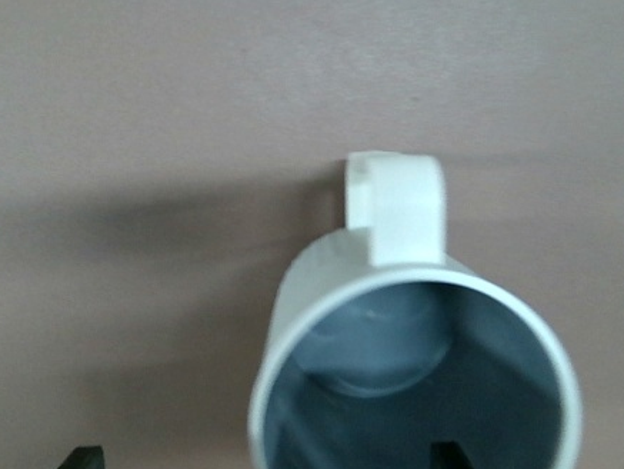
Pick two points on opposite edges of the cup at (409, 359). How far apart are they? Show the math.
True size ~ 8.3 cm
Edge pixels: (254, 465), (509, 292)
Size in the image = sqrt((509 - 254)**2 + (465 - 292)**2) = 308 px
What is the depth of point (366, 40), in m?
0.207
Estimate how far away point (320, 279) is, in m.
0.166
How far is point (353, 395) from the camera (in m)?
0.225
